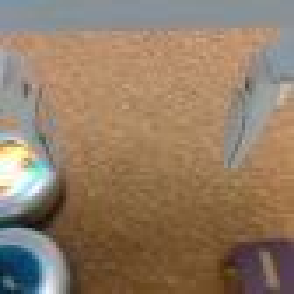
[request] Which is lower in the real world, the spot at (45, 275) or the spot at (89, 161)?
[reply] the spot at (89, 161)
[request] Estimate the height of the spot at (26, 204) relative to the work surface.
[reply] 0.03 metres
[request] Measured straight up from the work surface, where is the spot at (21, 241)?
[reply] 0.04 metres
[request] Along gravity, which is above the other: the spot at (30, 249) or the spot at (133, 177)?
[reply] the spot at (30, 249)
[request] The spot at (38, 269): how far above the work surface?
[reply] 0.04 metres
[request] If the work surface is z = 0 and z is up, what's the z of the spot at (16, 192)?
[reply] 0.04 metres
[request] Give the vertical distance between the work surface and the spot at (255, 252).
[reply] 0.03 metres
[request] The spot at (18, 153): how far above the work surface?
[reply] 0.04 metres
